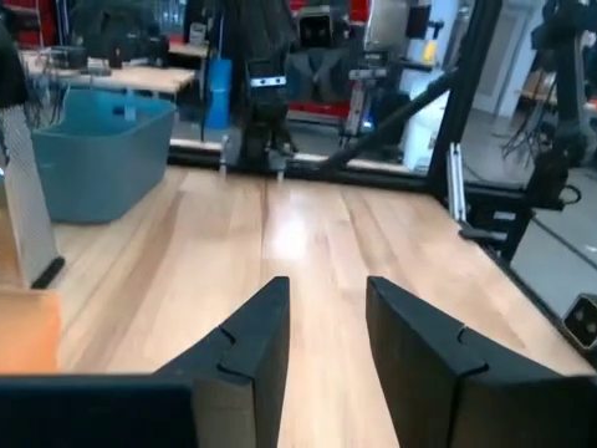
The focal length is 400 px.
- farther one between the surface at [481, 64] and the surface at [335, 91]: surface at [481, 64]
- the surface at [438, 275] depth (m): 0.52
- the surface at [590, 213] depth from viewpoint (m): 3.74
